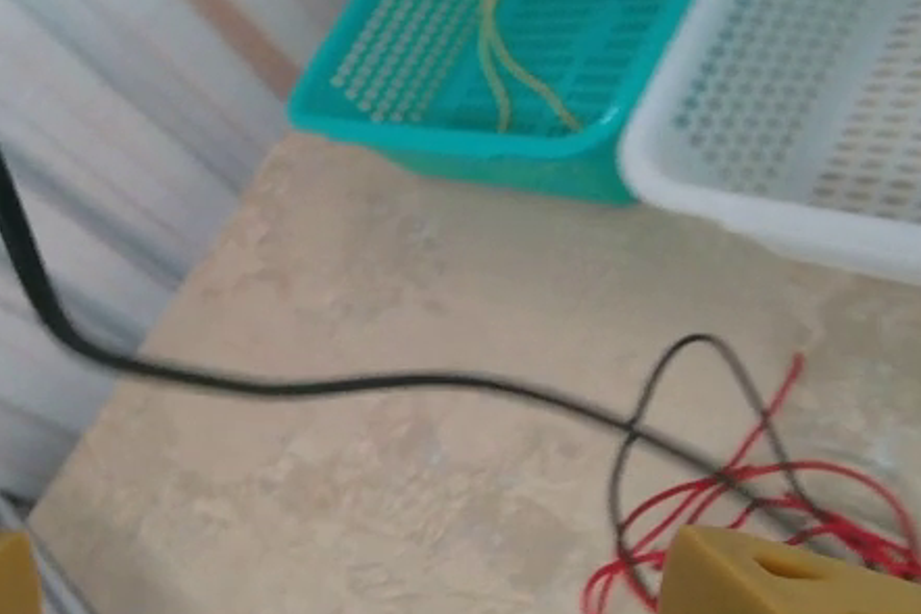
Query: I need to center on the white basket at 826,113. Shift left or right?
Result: Right!
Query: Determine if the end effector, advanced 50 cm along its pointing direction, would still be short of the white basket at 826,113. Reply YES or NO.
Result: NO.
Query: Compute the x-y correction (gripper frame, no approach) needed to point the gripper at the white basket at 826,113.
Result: 25.2 cm right, 4.8 cm down.
